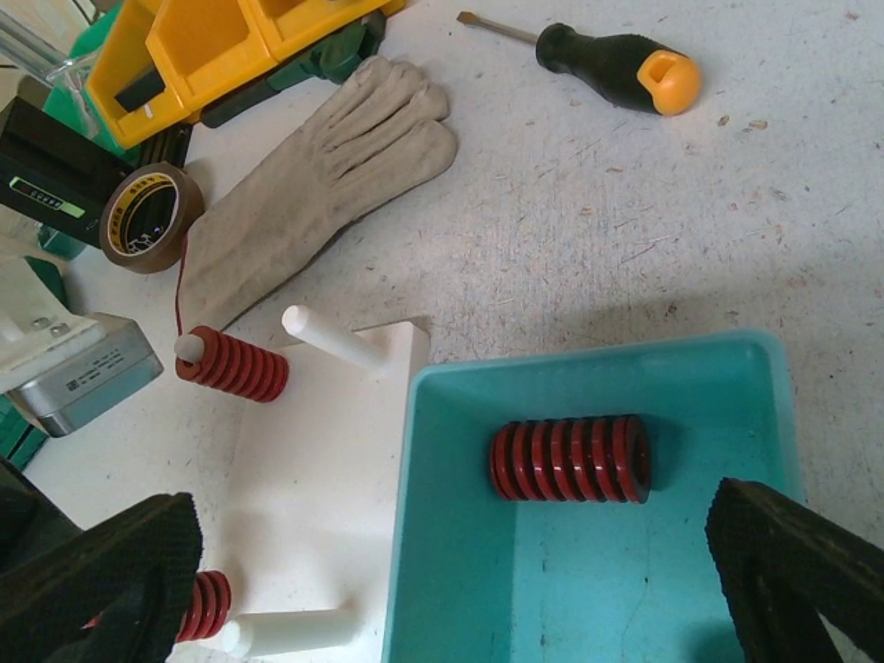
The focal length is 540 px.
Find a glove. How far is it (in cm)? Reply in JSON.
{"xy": [373, 144], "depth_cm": 33.2}
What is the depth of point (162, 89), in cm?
50.3
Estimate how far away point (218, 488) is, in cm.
32.0
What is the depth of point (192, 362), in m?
0.27
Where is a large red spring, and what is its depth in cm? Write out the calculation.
Location: (569, 459)
Endpoints: (489, 459), (649, 459)
Apparent size = 649 - 489 = 160 px
True size ≈ 5.6 cm
Distance from the camera = focal length · true size / apparent size = 540 · 5.6 / 160 = 18.9 cm
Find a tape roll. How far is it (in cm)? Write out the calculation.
Location: (152, 210)
Endpoints: (124, 267), (176, 169)
Apparent size = √((176 - 124)² + (267 - 169)²) = 111 px
True size ≈ 9.6 cm
Distance from the camera = focal length · true size / apparent size = 540 · 9.6 / 111 = 46.7 cm
